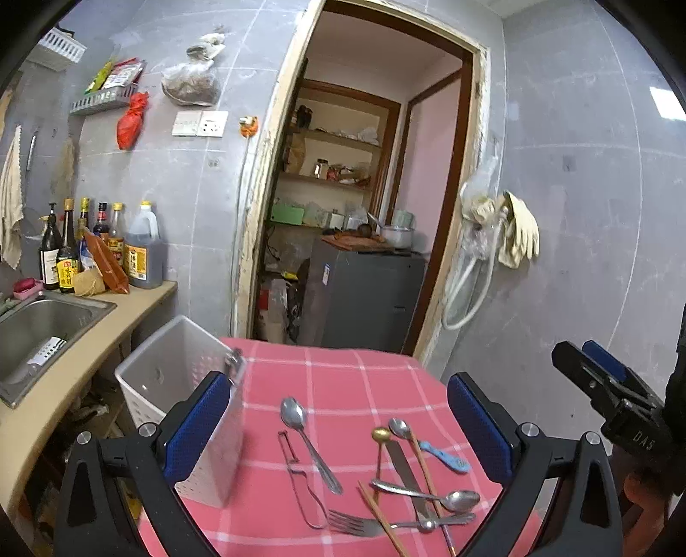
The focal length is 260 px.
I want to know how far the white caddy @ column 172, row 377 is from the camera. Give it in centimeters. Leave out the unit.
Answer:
21.6
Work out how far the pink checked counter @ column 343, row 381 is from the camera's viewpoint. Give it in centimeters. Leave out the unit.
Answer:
45.1
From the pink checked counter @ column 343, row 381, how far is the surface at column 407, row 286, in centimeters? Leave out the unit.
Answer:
98.2
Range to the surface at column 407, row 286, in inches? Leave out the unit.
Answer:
53.0
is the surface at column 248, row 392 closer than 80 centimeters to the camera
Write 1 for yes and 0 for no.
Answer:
1
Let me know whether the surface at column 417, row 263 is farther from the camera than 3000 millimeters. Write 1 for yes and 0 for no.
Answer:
0
